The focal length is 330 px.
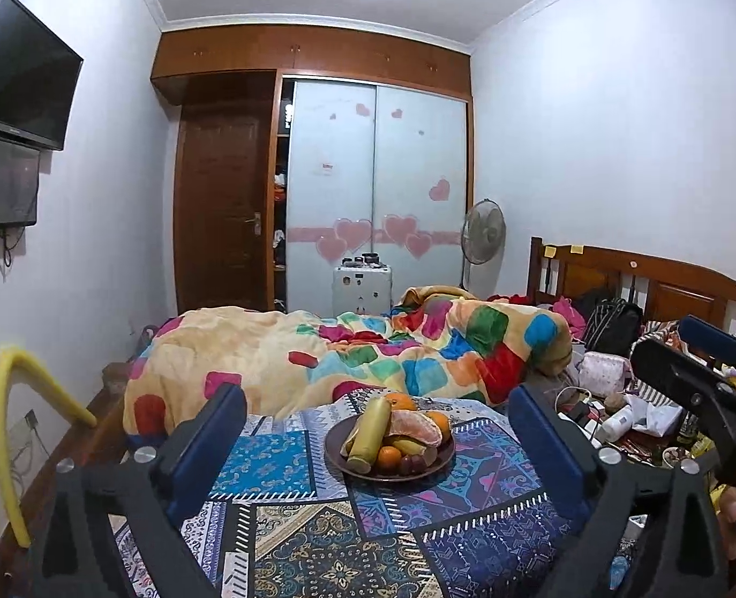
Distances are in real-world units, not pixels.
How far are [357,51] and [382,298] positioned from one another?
1.841 metres

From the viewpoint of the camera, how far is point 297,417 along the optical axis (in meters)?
0.646

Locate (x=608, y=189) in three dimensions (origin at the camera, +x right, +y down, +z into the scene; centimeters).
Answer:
(114.9, -52.2, 120.7)

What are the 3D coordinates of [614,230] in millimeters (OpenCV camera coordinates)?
(1156, -317, 1206)

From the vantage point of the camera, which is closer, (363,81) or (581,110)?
(581,110)

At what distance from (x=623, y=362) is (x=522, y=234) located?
1.233m

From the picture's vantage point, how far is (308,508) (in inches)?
13.35

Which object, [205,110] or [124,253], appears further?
[205,110]

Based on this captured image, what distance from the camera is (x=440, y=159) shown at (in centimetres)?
231.5

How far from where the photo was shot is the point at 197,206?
97.38 inches

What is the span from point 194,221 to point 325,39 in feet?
5.969

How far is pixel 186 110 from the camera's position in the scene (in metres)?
2.243

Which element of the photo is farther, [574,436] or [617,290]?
[617,290]

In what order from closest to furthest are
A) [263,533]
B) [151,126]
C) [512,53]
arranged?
[263,533] < [512,53] < [151,126]

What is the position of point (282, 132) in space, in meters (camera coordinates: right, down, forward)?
(-0.617, -1.173, 2.072)

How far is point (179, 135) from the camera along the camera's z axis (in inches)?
89.66

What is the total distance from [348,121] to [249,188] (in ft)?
3.345

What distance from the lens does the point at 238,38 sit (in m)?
1.701

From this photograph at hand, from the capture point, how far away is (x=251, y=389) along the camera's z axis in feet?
2.309

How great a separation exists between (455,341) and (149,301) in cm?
228.6

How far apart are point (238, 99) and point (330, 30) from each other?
3.212 ft

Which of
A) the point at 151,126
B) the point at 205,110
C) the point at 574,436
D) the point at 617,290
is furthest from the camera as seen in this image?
the point at 205,110

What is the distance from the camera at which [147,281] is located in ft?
6.883
